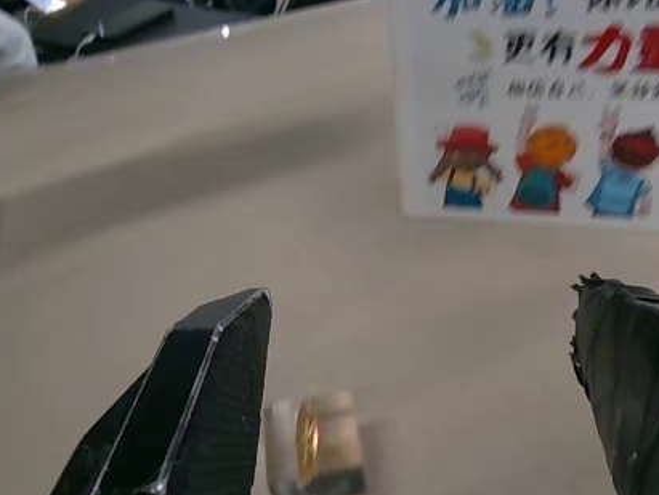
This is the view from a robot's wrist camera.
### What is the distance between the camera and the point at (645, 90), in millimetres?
222 mm

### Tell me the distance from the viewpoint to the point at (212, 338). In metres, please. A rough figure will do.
0.08 m

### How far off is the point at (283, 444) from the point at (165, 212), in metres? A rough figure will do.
0.16 m

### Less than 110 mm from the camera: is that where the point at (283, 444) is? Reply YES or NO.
NO

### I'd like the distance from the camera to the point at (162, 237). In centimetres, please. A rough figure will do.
30 cm

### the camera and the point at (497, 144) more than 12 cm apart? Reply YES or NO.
YES

